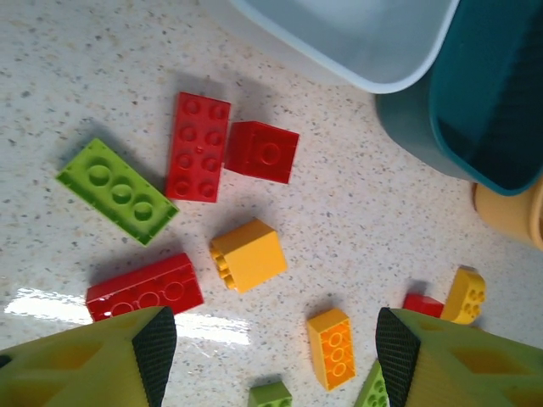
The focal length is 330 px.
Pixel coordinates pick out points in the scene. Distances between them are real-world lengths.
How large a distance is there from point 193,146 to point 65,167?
0.070m

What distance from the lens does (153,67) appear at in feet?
0.648

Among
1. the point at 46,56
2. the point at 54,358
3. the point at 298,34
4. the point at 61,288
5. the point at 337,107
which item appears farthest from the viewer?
the point at 337,107

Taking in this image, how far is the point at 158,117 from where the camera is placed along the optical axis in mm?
205

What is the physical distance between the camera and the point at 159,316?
8.2 centimetres

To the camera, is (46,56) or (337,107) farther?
(337,107)

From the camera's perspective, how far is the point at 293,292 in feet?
0.905

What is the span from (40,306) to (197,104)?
0.505 ft

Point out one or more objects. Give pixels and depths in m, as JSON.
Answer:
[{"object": "orange brick", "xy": [332, 348], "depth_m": 0.279}, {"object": "yellow block", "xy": [251, 254], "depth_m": 0.216}]

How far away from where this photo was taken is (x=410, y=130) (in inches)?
9.37

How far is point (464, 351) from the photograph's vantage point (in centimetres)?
6.9

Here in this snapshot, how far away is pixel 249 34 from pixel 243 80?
3.4 centimetres

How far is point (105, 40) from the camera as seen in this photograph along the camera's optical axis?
18.4 centimetres

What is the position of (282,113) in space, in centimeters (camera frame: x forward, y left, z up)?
(23.9, -0.8, 6.5)

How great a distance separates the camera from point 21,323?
195 millimetres

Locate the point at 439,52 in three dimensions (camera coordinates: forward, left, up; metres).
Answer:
(0.206, -0.105, 0.095)

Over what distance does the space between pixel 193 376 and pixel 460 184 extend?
0.310 m

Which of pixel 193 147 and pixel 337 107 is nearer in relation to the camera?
pixel 193 147
